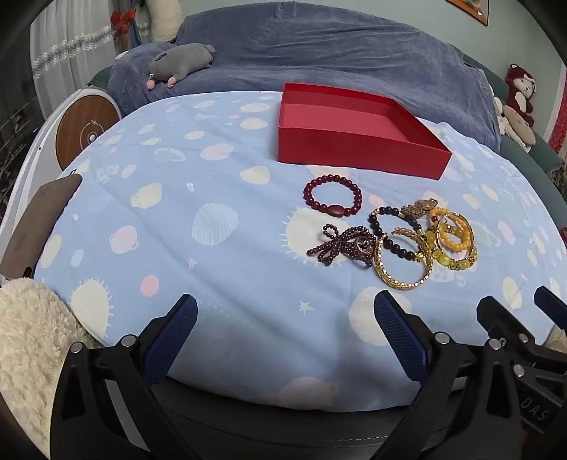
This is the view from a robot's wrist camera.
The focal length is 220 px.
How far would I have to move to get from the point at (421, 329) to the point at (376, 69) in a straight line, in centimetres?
~135.4 centimetres

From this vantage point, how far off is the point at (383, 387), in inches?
It's 4.2 inches away.

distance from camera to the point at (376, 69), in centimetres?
90.6 centimetres, roughly.

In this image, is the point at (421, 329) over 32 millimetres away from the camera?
Yep

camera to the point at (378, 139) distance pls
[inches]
The depth is 8.9 inches.

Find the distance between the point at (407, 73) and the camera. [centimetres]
Roughly 88.3 centimetres.

